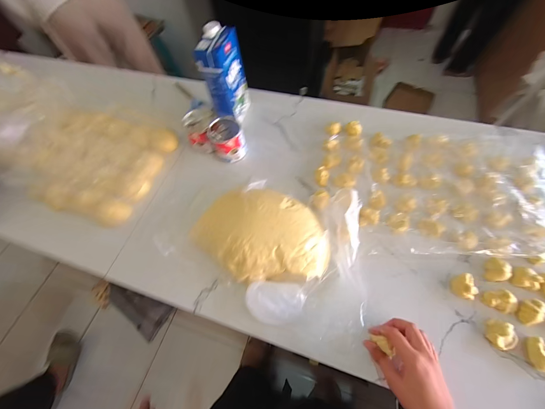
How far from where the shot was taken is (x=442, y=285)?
42.8cm

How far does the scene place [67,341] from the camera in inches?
44.41

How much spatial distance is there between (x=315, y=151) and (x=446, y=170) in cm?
28.1

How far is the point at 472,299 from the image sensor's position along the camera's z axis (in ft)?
1.319

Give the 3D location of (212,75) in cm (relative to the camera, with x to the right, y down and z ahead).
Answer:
(-12.8, -27.3, 50.8)

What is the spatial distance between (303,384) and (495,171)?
3.347 ft

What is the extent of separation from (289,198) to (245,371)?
2.884 ft

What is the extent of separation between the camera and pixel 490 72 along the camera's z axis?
61.20 inches

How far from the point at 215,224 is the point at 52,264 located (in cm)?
144.3

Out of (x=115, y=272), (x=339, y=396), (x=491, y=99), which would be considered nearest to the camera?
(x=115, y=272)

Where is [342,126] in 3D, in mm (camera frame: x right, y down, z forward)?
(175, -194, 601)

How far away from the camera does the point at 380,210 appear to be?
48.5cm

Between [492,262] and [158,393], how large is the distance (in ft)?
4.343

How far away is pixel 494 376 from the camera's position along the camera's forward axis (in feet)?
1.262

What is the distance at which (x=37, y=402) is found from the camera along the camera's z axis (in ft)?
3.296

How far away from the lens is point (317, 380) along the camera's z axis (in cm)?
101.5

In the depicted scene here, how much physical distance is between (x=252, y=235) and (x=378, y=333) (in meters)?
0.259

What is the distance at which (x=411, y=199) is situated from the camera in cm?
49.0

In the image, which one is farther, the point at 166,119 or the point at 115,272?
the point at 166,119

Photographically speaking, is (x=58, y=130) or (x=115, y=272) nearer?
(x=115, y=272)

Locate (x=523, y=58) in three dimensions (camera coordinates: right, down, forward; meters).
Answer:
(1.407, -0.819, 1.346)

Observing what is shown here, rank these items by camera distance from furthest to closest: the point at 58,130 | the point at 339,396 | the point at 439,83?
the point at 439,83 > the point at 339,396 > the point at 58,130

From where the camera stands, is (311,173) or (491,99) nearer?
(311,173)
